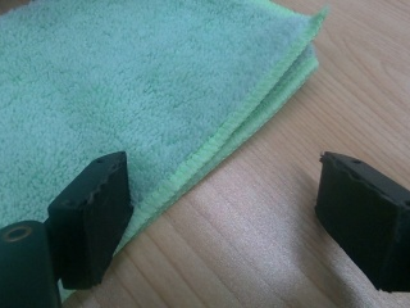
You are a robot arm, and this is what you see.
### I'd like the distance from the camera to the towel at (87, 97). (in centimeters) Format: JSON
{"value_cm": 10.4}

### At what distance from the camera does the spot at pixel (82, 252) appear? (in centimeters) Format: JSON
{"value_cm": 6.2}

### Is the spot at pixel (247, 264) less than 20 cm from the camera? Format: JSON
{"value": true}

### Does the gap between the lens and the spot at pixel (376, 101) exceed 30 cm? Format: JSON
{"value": false}

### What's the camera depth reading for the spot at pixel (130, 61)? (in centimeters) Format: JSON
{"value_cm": 11.3}

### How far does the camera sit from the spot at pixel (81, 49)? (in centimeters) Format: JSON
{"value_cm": 11.7}

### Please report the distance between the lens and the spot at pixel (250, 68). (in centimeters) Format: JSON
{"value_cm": 10.4}

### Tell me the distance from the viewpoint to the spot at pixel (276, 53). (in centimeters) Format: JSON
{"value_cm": 10.5}

